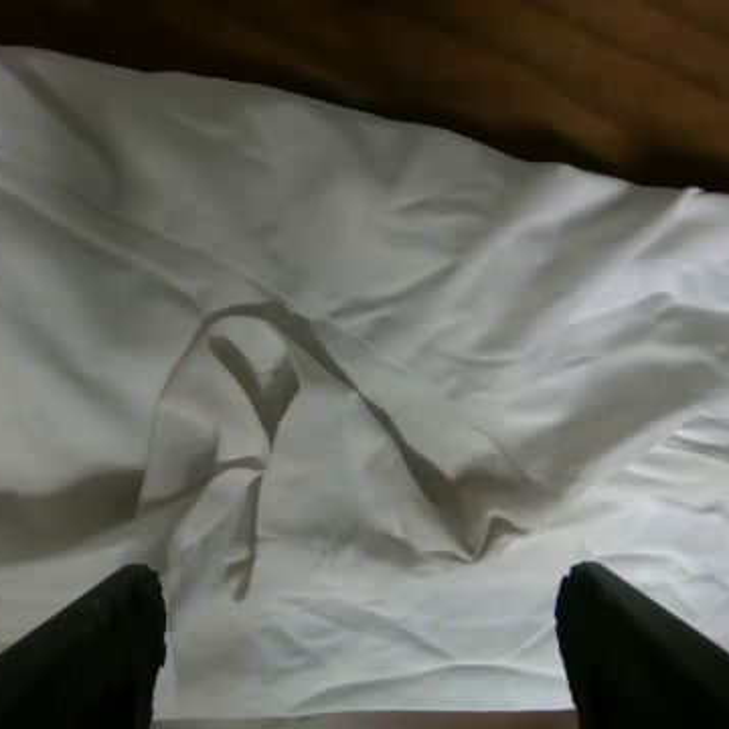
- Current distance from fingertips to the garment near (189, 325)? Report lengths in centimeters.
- 9.0 cm
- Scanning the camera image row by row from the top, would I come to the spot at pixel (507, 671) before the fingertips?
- no
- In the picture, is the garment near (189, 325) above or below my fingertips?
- above
